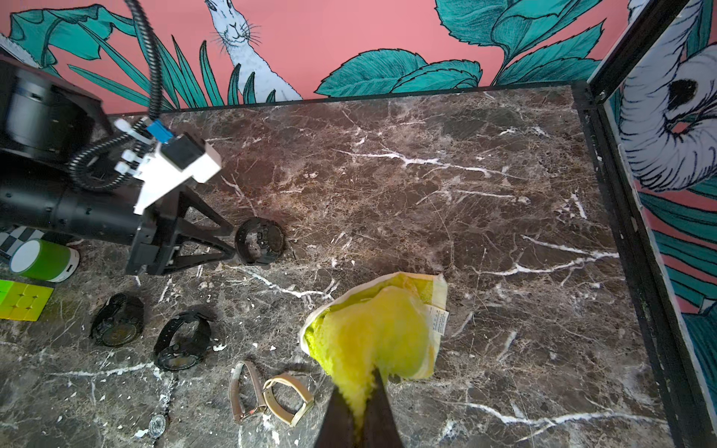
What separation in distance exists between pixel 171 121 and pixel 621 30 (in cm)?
86.9

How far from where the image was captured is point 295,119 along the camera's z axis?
523 mm

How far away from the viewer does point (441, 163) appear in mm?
431

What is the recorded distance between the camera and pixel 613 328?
0.306m

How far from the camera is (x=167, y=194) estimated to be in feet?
0.877

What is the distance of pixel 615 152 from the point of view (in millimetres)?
390

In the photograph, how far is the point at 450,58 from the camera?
461 mm

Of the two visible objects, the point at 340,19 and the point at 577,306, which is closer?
the point at 577,306

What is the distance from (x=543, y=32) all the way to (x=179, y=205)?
1.923 feet

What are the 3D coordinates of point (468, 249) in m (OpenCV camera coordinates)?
(0.167, 0.026, 0.370)

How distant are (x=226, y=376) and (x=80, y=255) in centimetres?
39.7

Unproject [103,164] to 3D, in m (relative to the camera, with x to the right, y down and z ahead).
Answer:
(-0.225, -0.055, 0.224)

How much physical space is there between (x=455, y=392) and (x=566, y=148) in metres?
0.390

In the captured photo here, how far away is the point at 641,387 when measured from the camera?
28.2 cm

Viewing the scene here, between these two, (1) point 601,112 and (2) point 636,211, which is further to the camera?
(1) point 601,112

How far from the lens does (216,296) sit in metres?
0.407

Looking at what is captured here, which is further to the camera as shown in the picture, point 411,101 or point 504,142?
point 411,101

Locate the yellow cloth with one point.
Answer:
[372,325]
